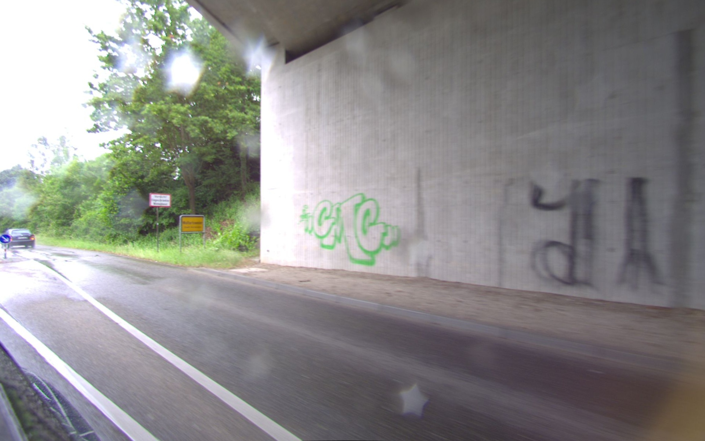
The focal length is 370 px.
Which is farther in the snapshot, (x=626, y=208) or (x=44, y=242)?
(x=44, y=242)

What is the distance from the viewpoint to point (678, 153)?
532 centimetres

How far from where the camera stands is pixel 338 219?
10.3m

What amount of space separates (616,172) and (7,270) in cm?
1855

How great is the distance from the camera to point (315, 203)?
36.0 ft

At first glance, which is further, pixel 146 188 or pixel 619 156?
pixel 146 188

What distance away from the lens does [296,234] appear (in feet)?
38.2

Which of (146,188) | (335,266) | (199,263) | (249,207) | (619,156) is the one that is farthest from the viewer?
(146,188)

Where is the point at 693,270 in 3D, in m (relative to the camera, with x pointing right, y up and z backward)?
(4.95, -0.71, -5.24)

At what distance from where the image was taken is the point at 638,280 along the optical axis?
564 cm

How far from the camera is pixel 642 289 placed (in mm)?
5612

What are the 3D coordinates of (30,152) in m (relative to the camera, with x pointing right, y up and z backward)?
(-38.11, 7.84, -44.14)

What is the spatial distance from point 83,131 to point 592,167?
866 inches

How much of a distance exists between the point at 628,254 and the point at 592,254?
1.55ft

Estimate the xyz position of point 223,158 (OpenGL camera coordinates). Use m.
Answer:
(-9.82, 4.71, -29.04)

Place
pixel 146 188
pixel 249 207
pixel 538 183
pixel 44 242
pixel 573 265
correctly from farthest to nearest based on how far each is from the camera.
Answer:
pixel 44 242 → pixel 146 188 → pixel 249 207 → pixel 538 183 → pixel 573 265

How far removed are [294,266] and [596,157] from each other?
8427 mm

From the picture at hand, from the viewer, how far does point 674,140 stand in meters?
5.36

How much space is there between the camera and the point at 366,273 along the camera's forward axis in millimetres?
9477

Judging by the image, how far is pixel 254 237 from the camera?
16522 mm

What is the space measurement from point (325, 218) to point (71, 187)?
104 feet

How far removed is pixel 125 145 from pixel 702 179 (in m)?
22.0

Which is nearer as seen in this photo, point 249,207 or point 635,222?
point 635,222
